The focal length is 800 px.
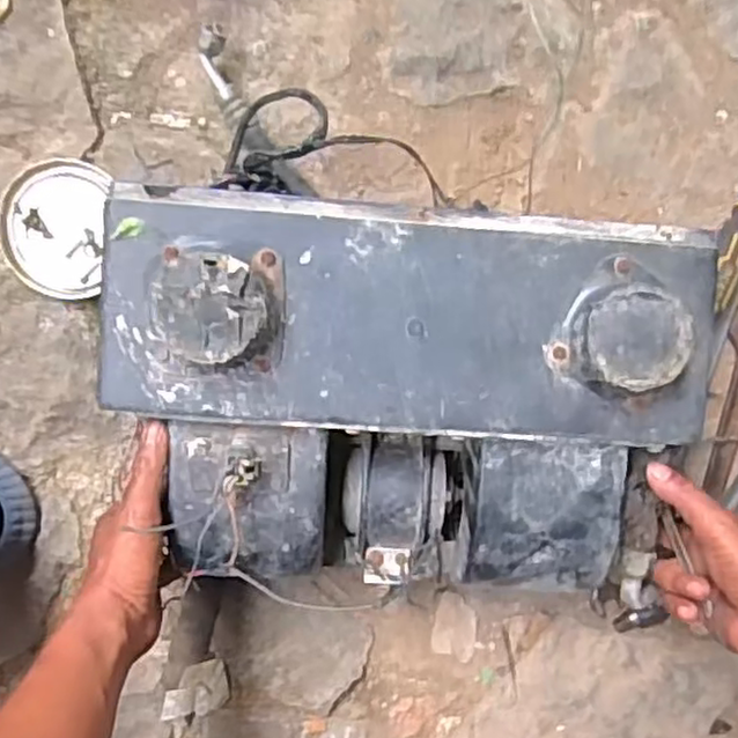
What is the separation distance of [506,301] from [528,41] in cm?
27.3

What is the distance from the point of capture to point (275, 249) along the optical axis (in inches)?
19.89

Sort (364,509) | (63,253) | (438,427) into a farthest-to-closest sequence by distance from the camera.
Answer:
(63,253)
(364,509)
(438,427)

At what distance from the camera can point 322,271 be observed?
1.665 feet

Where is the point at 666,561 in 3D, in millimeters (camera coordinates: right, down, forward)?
(219, 142, 568)

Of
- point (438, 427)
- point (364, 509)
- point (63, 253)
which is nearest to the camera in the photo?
point (438, 427)

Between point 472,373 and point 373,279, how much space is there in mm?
87

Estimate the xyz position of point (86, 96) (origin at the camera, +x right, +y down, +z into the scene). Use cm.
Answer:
(-22.0, -21.1, 64.8)

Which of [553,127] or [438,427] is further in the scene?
[553,127]

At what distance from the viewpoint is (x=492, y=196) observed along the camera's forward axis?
0.687 meters

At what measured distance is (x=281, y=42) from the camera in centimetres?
66.0

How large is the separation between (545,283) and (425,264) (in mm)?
79

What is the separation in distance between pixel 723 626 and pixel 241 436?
0.352 m

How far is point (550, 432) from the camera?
51.9 cm

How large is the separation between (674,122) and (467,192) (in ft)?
0.620

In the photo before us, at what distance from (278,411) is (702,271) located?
0.291 meters

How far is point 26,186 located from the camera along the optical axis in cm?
63.5

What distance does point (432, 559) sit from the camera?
23.66 inches

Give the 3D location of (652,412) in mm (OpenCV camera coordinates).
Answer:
(189, 29, 521)

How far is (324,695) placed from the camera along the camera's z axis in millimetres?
678

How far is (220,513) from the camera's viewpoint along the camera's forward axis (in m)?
0.524

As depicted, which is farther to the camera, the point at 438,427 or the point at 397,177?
the point at 397,177

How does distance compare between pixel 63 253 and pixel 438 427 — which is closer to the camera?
pixel 438 427
